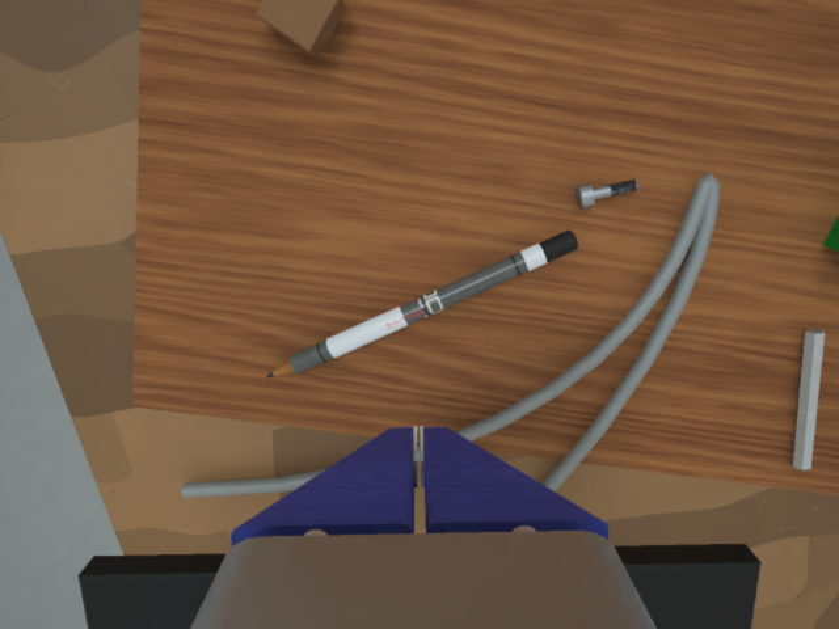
**distance from fingertips to the driver bit near <808, 397>?**
7.9 inches.

**How much do the fingers need to go left or right to get in line with the block near <303, 21>?**
Left: 1.5 inches.

**Looking down the gripper's axis, how far ahead of the tips is the pen near <429, 304>?**
3.6 inches.

**How far vertically does the block near <303, 21> sit from the gripper's forward line, in the gripper's own frame?**
Up: 4.6 inches.

**Which is nearer the fingertip pads, the point at <249, 127> or the point at <375, 381>?**
The point at <375, 381>.

**Is the gap between the fingertips and the bolt near <602, 191> smaller than 13 inches? Answer yes or no.**
Yes.

